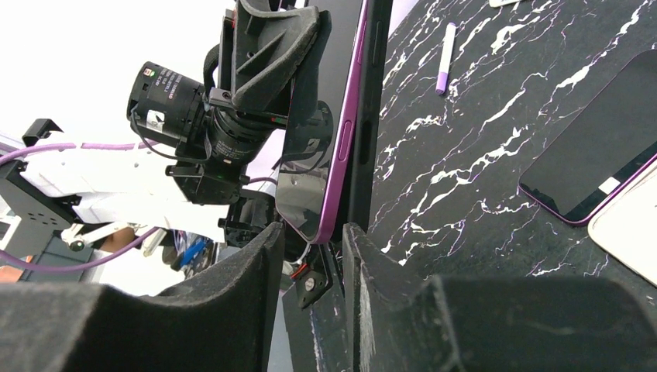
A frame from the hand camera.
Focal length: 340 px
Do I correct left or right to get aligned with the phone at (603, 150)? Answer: Right.
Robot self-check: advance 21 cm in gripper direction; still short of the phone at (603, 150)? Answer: No.
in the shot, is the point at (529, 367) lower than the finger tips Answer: Yes.
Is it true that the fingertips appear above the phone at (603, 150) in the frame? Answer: No.
